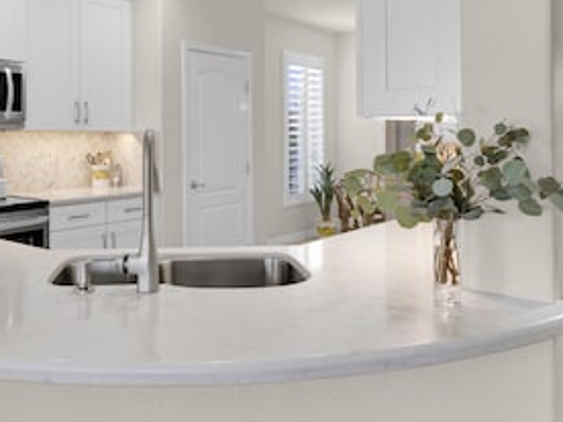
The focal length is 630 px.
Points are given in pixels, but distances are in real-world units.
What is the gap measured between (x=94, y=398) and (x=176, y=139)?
3676 mm

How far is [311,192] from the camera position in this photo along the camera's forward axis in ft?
24.8

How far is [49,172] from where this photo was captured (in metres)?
4.54

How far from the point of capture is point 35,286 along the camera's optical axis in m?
1.56

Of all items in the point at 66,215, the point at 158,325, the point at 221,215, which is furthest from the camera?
the point at 221,215

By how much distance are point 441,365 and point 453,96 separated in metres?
0.72

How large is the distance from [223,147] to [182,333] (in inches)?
165

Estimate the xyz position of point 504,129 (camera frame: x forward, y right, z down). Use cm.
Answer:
(155, 52, -20)

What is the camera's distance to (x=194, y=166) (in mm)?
5072

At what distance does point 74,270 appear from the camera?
73.4 inches

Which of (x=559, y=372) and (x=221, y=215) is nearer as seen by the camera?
(x=559, y=372)

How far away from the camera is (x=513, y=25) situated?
156cm

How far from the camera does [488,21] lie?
5.20 feet

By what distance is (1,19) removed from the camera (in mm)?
3702

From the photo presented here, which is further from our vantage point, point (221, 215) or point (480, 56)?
point (221, 215)

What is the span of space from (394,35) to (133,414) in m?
1.23

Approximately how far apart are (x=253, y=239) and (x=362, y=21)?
13.2ft

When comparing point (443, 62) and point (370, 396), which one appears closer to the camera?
point (370, 396)

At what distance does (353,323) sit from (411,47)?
2.85 ft

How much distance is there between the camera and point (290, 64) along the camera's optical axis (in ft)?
23.7

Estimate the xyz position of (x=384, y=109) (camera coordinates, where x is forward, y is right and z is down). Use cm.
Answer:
(189, 30, -31)

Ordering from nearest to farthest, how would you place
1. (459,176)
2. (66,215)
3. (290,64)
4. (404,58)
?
1. (459,176)
2. (404,58)
3. (66,215)
4. (290,64)

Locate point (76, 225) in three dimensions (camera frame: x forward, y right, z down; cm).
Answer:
(405, -134, 9)
